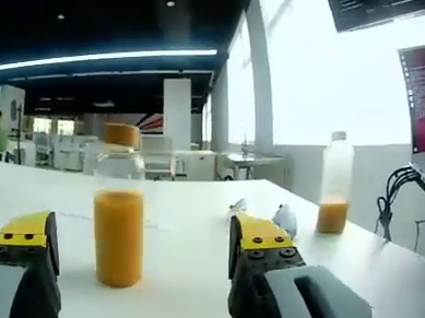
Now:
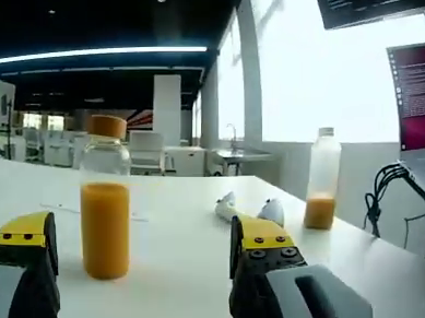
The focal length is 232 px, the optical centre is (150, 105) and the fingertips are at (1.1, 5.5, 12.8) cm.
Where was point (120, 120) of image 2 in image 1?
[134, 128]
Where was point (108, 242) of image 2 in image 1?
[120, 249]
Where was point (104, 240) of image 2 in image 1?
[116, 248]
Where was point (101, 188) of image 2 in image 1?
[113, 194]
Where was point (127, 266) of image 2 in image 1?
[140, 273]
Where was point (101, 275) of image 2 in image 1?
[113, 283]
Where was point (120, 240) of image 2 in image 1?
[133, 248]
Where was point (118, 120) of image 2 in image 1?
[132, 128]
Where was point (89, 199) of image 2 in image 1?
[101, 205]
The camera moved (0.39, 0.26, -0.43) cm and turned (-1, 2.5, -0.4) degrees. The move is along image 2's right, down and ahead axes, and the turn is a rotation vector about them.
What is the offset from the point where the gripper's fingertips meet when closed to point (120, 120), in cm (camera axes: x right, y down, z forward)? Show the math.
Same point in image 1: (134, 128)
Lens distortion: small
Without the rotation = (134, 128) rotated by (1, -2.5, 0.4) degrees = (124, 124)
Shift in x = 124 - 120 = 4 px, too small to triangulate
Estimated depth ~ 28.2 cm
Right of the camera = (x - centre x) * depth / focal length = (120 - 150) * 28.2 / 232 = -3.6 cm
Down from the camera = (y - centre y) * depth / focal length = (120 - 105) * 28.2 / 232 = 1.8 cm
From the fingertips = (right, down, depth) - fingertips = (-3.6, 1.8, 28.2) - (1.1, 5.5, 12.8) = (-4.7, -3.7, 15.4) cm
Is that point where the fingertips would close? no
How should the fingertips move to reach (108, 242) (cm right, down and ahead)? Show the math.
Same point in image 1: (120, 249)
Lens distortion: too large to triangulate
Estimated depth ~ 24.9 cm
Right of the camera ~ -5.2 cm
Down from the camera ~ 16.9 cm
From the fingertips = (right, down, depth) - fingertips = (-5.2, 16.9, 24.9) - (1.1, 5.5, 12.8) = (-6.3, 11.4, 12.1) cm
Is that point where the fingertips would close? no
